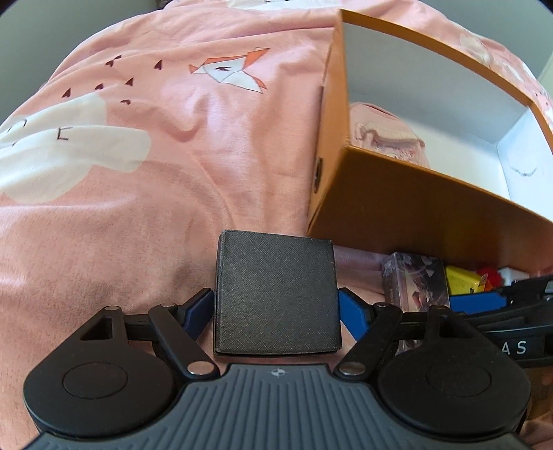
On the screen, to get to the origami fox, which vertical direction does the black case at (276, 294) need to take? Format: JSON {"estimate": "up"}
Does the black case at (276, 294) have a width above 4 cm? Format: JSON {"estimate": true}
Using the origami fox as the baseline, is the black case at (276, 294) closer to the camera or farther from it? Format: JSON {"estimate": "closer"}
